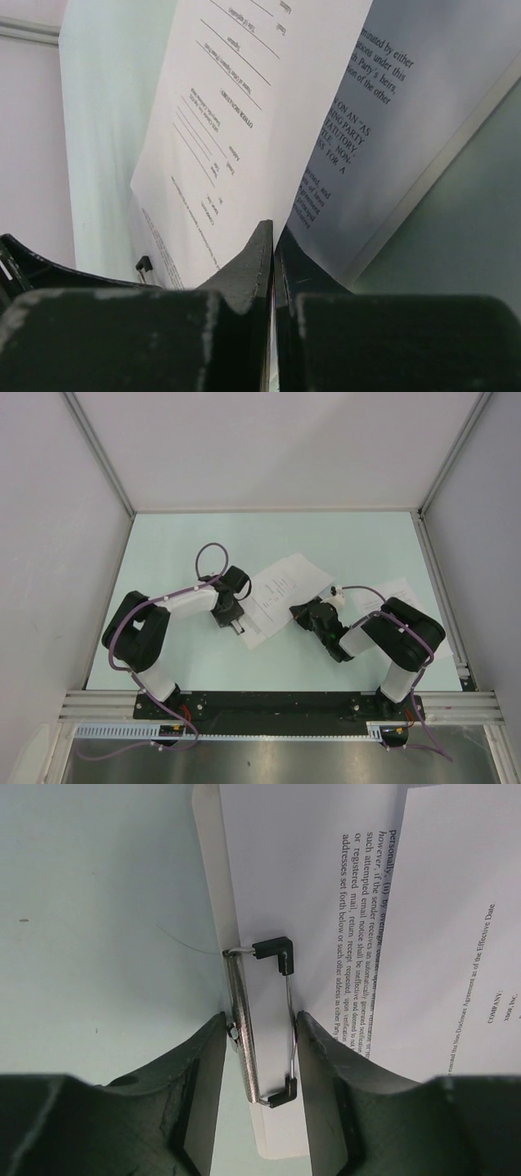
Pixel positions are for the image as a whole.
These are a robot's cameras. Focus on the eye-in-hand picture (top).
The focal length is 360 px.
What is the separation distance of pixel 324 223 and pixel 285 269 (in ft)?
0.245

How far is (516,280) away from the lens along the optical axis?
0.106 m

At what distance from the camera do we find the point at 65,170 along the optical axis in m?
0.719

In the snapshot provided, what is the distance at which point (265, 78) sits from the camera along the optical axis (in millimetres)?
171

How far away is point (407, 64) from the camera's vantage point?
129 mm

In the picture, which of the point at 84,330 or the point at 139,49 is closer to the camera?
the point at 84,330

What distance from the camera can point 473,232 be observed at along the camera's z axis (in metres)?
0.115

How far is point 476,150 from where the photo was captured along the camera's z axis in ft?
0.368

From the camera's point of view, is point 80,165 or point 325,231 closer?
point 325,231

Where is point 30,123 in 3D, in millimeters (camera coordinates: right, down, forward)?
(-439, -139, 703)

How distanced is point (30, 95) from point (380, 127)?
0.773 m

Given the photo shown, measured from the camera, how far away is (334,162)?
0.161 m

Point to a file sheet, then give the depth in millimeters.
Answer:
(244, 104), 184 millimeters

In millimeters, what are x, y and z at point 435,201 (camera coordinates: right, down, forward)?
(61, 2, 125)

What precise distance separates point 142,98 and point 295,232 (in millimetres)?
242

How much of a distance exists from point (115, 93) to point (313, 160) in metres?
0.336

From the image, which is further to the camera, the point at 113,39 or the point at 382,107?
the point at 113,39

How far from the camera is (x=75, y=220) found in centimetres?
68.6
